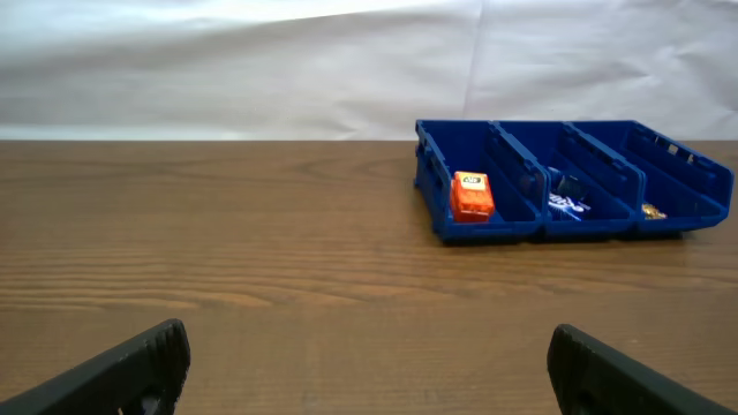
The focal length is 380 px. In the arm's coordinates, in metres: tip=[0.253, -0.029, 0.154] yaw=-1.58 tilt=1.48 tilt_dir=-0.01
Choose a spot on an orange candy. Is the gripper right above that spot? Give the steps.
Orange candy: pixel (473, 203)
Spot straight below the gripper: below the picture
Error right in the picture ≈ 0.102 m
Error up in the picture ≈ 0.268 m
Picture right, in the arm's axes = (cos(yaw), sin(yaw)) = (cos(-1.58), sin(-1.58)) = (-0.009, -1.000)
Picture up, in the arm's axes = (-sin(yaw), cos(yaw)) = (1.000, -0.009)
Move = error right · picture right + error up · picture up = 0.102 · (-0.009, -1.000) + 0.268 · (1.000, -0.009) = (0.267, -0.104) m
Target = tip + move = (0.253, -0.029) + (0.267, -0.104) = (0.520, -0.133) m
Length of the move = √(0.267² + (-0.104)²) = 0.287 m
Lined up (within 0.02 m)? 0.287 ≥ 0.02, so no
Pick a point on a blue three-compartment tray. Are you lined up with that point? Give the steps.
Blue three-compartment tray: pixel (462, 142)
Spot straight below the gripper: below the picture
Error right in the picture ≈ 0.109 m
Error up in the picture ≈ 0.395 m
Picture right, in the arm's axes = (cos(yaw), sin(yaw)) = (cos(-1.58), sin(-1.58)) = (-0.009, -1.000)
Picture up, in the arm's axes = (-sin(yaw), cos(yaw)) = (1.000, -0.009)
Move = error right · picture right + error up · picture up = 0.109 · (-0.009, -1.000) + 0.395 · (1.000, -0.009) = (0.394, -0.113) m
Target = tip + move = (0.253, -0.029) + (0.394, -0.113) = (0.647, -0.142) m
Length of the move = √(0.394² + (-0.113)²) = 0.410 m
Lined up (within 0.02 m)? 0.410 ≥ 0.02, so no
